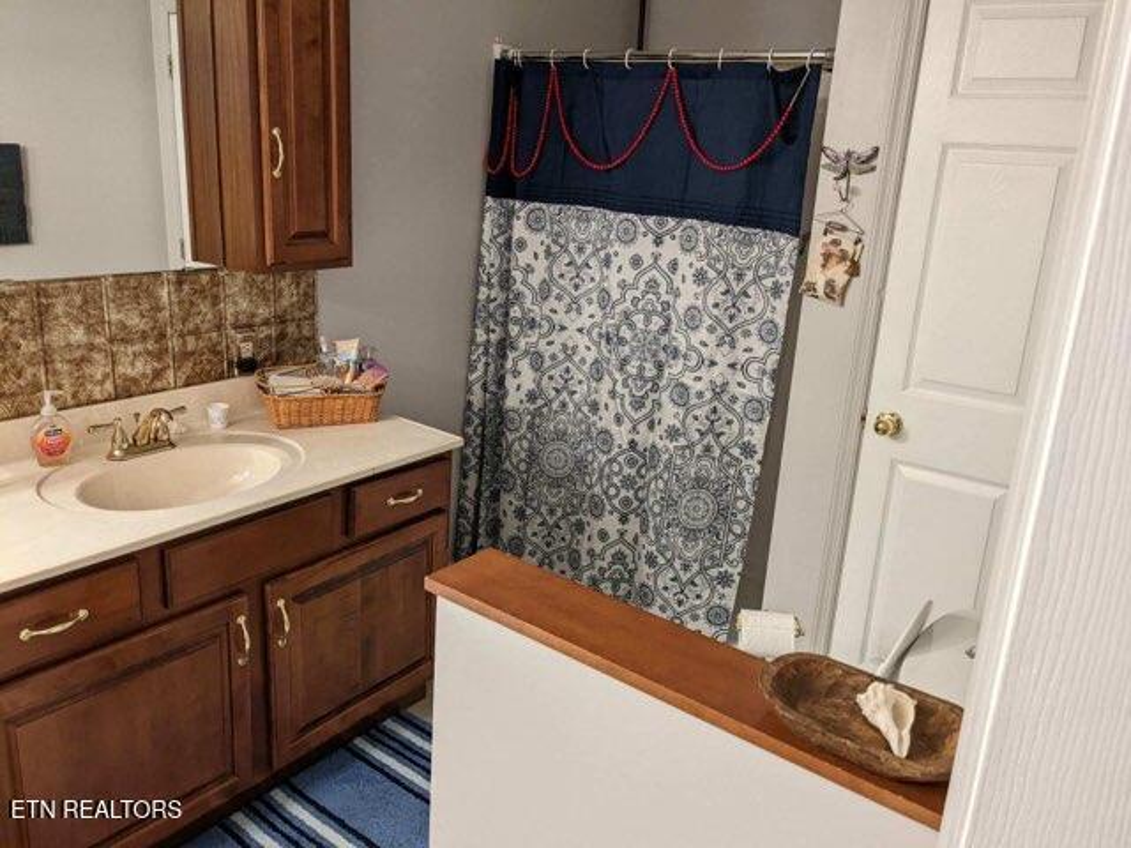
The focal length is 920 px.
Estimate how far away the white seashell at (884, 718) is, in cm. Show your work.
Edges: (859, 693), (908, 755)
Actual size ≈ 7.6 cm
Apparent size = √((908 − 859)² + (755 − 693)²) = 79 px
Distance from the camera = focal length × actual size ÷ apparent size = 920 × 7.6 ÷ 79 = 88.5 cm
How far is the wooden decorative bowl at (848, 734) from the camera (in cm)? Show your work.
Edges: (760, 680), (956, 752)
Actual size ≈ 20.2 cm
Apparent size = √((956 − 760)² + (752 − 680)²) = 209 px
Distance from the camera = focal length × actual size ÷ apparent size = 920 × 20.2 ÷ 209 = 88.9 cm
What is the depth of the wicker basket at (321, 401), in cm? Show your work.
Edges: (256, 387), (386, 383)
Actual size ≈ 33.6 cm
Apparent size = √((386 − 256)² + (387 − 383)²) = 130 px
Distance from the camera = focal length × actual size ÷ apparent size = 920 × 33.6 ÷ 130 = 237.8 cm
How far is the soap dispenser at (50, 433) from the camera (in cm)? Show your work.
Edges: (51, 390), (51, 466)
Actual size ≈ 16.6 cm
Apparent size = 466 − 390 = 76 px
Distance from the camera = focal length × actual size ÷ apparent size = 920 × 16.6 ÷ 76 = 200.9 cm
